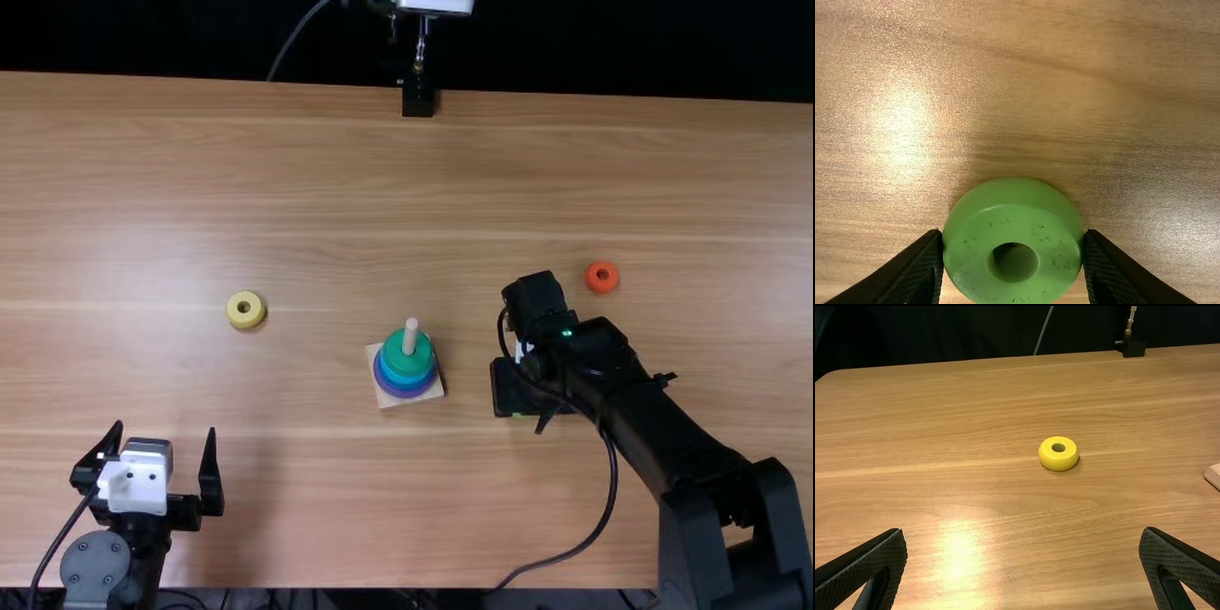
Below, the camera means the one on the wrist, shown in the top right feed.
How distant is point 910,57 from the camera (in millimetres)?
82

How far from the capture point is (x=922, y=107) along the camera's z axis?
0.285 ft

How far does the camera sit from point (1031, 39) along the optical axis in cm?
7.9

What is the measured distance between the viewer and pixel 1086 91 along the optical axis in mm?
85

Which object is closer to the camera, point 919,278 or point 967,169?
point 919,278

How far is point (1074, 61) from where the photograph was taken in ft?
0.27

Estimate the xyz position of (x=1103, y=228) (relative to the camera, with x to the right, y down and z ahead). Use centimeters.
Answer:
(3.8, 3.2, 10.4)

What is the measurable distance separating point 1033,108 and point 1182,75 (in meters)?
0.05

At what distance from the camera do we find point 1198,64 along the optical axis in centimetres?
8.2

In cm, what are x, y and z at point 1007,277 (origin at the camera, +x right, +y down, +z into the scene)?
(-0.2, 4.6, 9.1)

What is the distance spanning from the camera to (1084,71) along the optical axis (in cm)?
8.3

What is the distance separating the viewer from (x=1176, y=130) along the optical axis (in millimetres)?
89

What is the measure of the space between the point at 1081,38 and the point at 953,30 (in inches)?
1.64

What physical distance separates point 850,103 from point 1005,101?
55mm

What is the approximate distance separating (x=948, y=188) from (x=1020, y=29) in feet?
0.21

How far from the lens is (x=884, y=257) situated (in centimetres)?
11.0

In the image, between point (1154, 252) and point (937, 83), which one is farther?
point (1154, 252)

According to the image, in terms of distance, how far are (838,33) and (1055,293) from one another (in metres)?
0.12

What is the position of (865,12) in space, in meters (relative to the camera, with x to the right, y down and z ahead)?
(-0.047, -0.045, 0.077)

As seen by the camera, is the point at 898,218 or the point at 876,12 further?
the point at 898,218

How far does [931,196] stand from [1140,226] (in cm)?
8.8
